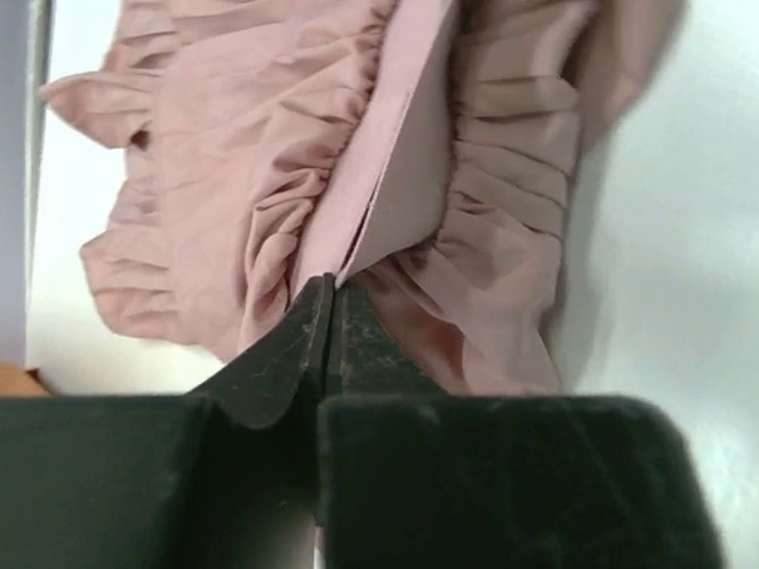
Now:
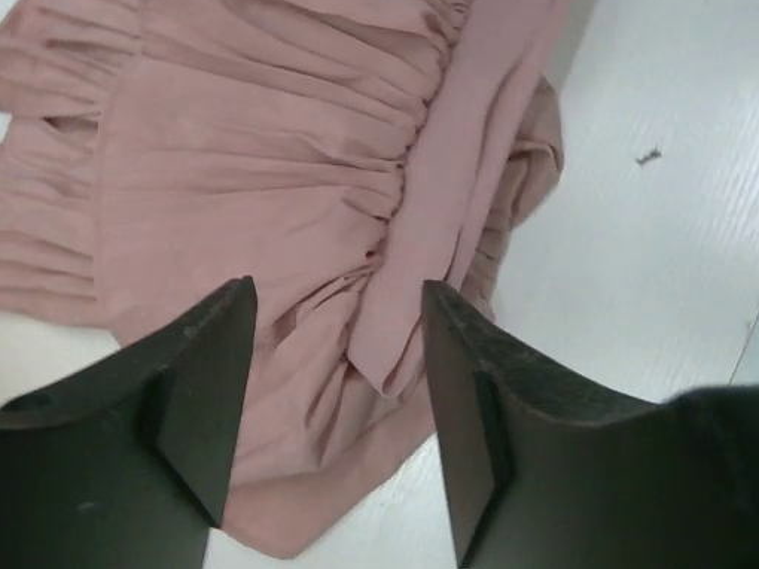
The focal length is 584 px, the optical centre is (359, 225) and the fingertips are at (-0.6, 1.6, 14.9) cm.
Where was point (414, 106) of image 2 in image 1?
out of view
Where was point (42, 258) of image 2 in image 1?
[146, 279]
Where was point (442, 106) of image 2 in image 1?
out of view
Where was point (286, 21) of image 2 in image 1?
out of view
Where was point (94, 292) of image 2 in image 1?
[176, 304]
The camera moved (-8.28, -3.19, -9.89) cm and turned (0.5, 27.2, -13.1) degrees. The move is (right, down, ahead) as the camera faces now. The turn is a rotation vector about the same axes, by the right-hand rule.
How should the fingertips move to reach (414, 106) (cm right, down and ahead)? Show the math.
In image 1: out of view, so can't triangulate
Depth by eye: about 28.7 cm
Right of the camera = (x - centre x) * depth / focal length = (414 - 359) * 28.7 / 584 = 2.7 cm
Down from the camera = (y - centre y) * depth / focal length = (106 - 225) * 28.7 / 584 = -5.8 cm
Offset = (right, down, depth) - fingertips = (2.7, -5.8, 28.7) - (-0.6, 1.6, 14.9) = (3.3, -7.4, 13.8) cm
Between the fingers? no
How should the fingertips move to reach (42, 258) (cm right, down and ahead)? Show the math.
In image 1: (146, 279)
Lens distortion: small
Without the rotation = (146, 279) rotated by (-0.5, -27.2, 13.1) degrees = (-282, 197)
Shift in x = -282 - 42 = -324 px
Pixels from centre = -282 - 359 = -641 px
Depth = (focal length * move right - pixels from centre * move ahead) / shift = (584 * (-8.28) - (-641) * (-9.89)) / (-324) = (-4835.52 - 6339.49) / (-324) = -11175.01 / (-324) = 34.5 cm
Right of the camera: about -18.9 cm
Down from the camera: about 1.9 cm
Offset = (right, down, depth) - fingertips = (-18.9, 1.9, 34.5) - (-0.6, 1.6, 14.9) = (-18.3, 0.3, 19.6) cm
Between the fingers? no
